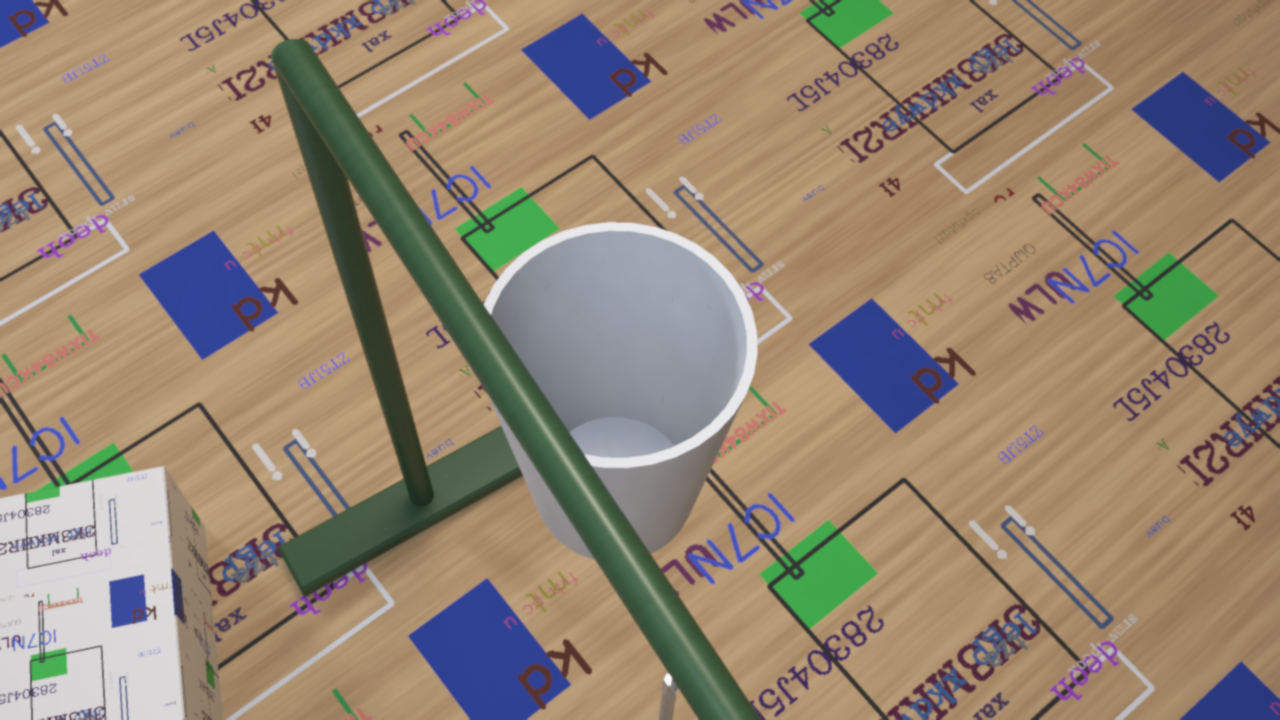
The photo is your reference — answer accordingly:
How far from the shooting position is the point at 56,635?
0.658 meters

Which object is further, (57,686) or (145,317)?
(145,317)

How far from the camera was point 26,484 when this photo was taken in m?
0.782

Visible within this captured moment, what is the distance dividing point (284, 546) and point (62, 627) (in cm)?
12.7

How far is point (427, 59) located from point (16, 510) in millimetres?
401

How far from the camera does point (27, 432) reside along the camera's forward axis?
0.797 m

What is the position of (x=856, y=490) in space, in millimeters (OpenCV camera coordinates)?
(122, 73, 790)

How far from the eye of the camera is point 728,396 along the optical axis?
44.0cm

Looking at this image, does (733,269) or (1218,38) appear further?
(1218,38)

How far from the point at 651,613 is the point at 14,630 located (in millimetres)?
424

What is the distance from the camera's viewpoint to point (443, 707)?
72.7 centimetres

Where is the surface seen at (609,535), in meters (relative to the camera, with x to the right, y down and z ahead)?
(-0.008, 0.046, 0.370)

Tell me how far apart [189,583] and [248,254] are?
0.232m

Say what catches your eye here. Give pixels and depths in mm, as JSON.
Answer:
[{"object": "cup", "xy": [630, 364], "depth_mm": 494}]

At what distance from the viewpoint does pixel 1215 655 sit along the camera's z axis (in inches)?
29.50

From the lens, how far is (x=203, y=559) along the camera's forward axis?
2.463 feet

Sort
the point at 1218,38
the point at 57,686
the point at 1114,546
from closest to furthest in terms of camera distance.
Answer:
1. the point at 57,686
2. the point at 1114,546
3. the point at 1218,38

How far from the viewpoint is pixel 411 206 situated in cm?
42.0
